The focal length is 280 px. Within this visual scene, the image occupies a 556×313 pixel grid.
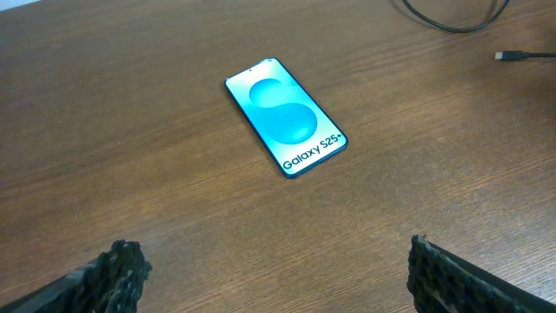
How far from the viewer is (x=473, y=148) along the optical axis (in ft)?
0.913

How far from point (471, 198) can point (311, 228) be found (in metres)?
0.147

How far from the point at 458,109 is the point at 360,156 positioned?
0.414ft

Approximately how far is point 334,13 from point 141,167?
33.5 cm

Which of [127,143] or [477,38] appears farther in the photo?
[477,38]

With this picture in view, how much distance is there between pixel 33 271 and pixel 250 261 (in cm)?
19.8

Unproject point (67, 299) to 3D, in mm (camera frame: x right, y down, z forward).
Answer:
(-46, 31, 61)

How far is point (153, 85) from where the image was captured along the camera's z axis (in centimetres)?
36.3

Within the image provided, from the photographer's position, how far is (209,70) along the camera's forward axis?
36.7cm

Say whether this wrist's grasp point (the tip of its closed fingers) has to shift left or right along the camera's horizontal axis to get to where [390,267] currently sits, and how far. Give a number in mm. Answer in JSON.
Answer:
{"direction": "right", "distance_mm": 93}

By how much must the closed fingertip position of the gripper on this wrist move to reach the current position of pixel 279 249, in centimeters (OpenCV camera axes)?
(0.2, 4.6, 14.9)

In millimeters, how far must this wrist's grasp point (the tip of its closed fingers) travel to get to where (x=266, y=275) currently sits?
154

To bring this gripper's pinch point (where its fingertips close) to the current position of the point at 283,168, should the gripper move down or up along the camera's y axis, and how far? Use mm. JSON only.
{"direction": "up", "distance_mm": 23}

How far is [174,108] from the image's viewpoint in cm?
33.9

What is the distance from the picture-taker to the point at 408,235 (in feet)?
0.792

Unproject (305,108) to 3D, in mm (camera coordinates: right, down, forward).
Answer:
(29, -54, 310)

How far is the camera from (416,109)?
0.308 meters

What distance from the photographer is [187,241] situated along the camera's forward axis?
25.5 centimetres

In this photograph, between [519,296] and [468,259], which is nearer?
[519,296]

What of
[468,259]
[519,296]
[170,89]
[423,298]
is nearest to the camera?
[519,296]

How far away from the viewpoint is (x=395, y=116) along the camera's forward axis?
0.306 meters

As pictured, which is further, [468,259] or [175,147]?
[175,147]

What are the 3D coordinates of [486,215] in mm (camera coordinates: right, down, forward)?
(182, 51, 244)

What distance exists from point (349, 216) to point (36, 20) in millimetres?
585

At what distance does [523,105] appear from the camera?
0.299 metres

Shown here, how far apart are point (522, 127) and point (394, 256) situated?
19.8 cm

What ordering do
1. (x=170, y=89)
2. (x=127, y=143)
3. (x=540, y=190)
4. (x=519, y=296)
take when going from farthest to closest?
(x=170, y=89) → (x=127, y=143) → (x=540, y=190) → (x=519, y=296)
